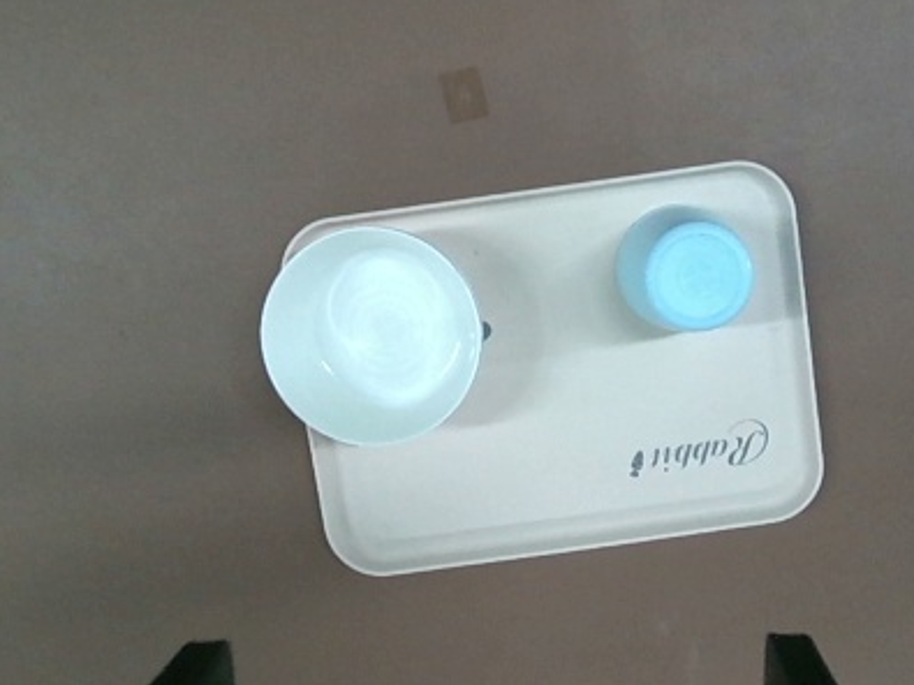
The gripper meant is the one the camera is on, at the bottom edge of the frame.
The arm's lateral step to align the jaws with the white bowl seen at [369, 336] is 0.102 m left.
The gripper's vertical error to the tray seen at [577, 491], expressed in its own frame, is 0.080 m down.
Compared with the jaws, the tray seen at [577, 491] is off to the right.
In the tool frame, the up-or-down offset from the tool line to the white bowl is 0.018 m up.
